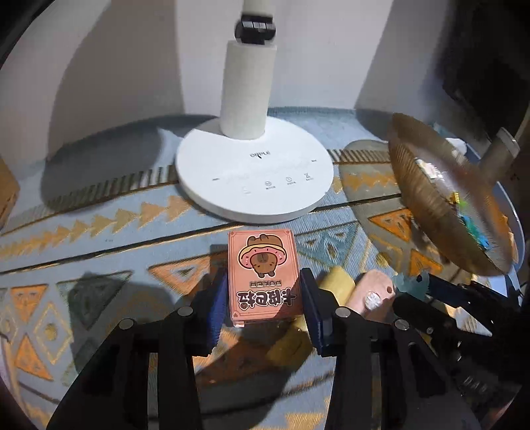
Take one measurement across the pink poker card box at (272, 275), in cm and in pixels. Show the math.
Real size ≈ 4.0 cm
Edges: (228, 279), (298, 273)
Size in pixels = √((298 − 228)² + (279 − 273)²) = 70 px
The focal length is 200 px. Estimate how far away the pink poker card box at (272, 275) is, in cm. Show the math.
Depth = focal length × real size / size in pixels = 200 × 4.0 / 70 = 11.4 cm
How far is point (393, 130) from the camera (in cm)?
16.6
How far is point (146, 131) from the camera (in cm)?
21.1
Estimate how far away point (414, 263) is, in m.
0.160
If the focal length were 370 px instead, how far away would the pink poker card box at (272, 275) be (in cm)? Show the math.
Depth = focal length × real size / size in pixels = 370 × 4.0 / 70 = 21.1 cm
